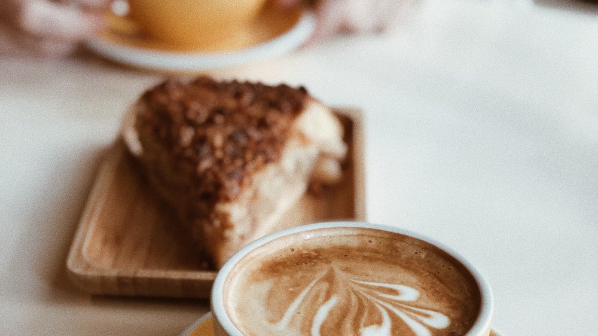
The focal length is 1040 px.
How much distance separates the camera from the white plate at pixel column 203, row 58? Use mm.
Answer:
The white plate at pixel column 203, row 58 has a depth from the camera of 598 mm.
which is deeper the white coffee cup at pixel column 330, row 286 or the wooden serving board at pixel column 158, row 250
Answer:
Of the two, the white coffee cup at pixel column 330, row 286 and the wooden serving board at pixel column 158, row 250, the farther is the wooden serving board.
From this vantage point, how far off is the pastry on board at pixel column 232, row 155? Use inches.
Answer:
The depth of the pastry on board at pixel column 232, row 155 is 19.3 in.
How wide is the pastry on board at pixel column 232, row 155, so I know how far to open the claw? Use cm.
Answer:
In reality, the pastry on board at pixel column 232, row 155 is 10.4 cm wide.
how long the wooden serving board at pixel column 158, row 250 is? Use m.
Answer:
Measured along its longest side, the wooden serving board at pixel column 158, row 250 is about 0.139 m.
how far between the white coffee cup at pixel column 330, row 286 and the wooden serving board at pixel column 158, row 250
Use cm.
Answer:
Going straight from the white coffee cup at pixel column 330, row 286 to the wooden serving board at pixel column 158, row 250 covers 12.2 cm.
